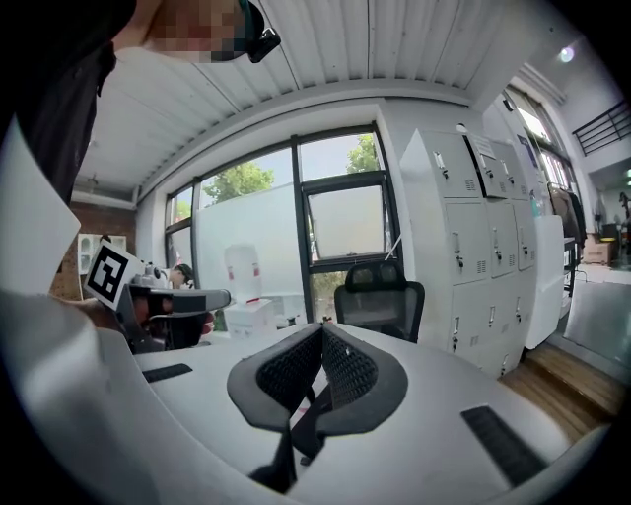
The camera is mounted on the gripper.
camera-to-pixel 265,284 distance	159 cm
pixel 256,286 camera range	111 cm
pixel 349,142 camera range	147 cm
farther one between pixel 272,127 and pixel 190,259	pixel 190,259
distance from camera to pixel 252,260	109 cm
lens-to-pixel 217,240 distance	174 cm
